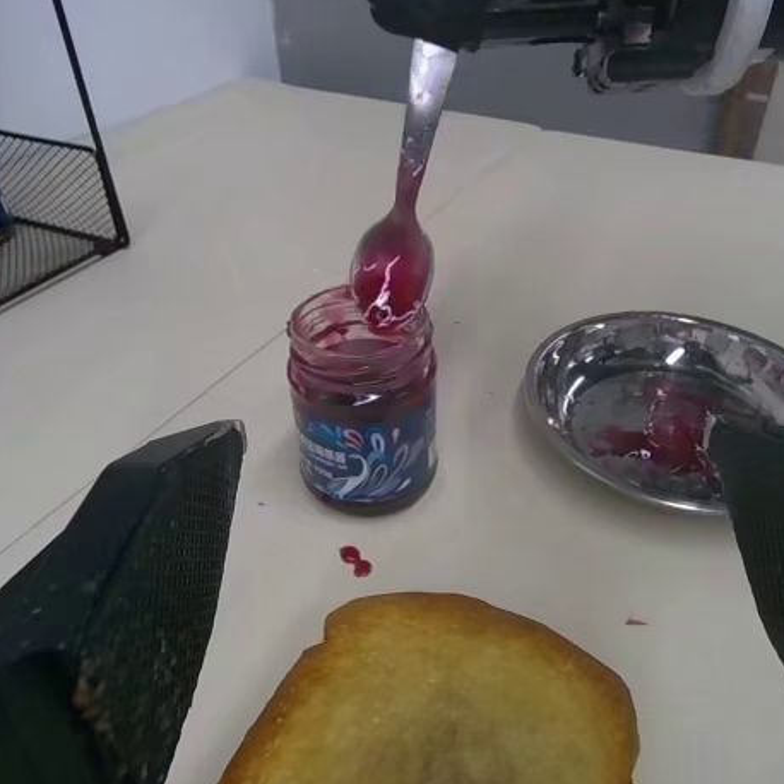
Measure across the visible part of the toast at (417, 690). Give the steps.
True span ≈ 10.2 cm
Edge pixels: (276, 690), (629, 690)
Span in pixels = 629 - 276 = 353 px
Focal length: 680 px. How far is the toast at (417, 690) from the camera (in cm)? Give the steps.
Depth = focal length · true span / span in pixels = 680 · 10.2 / 353 = 19.6 cm
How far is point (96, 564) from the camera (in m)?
0.063
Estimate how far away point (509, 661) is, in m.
0.203
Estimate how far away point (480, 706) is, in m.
0.192
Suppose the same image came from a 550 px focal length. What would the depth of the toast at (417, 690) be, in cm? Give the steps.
Depth = focal length · true span / span in pixels = 550 · 10.2 / 353 = 15.9 cm
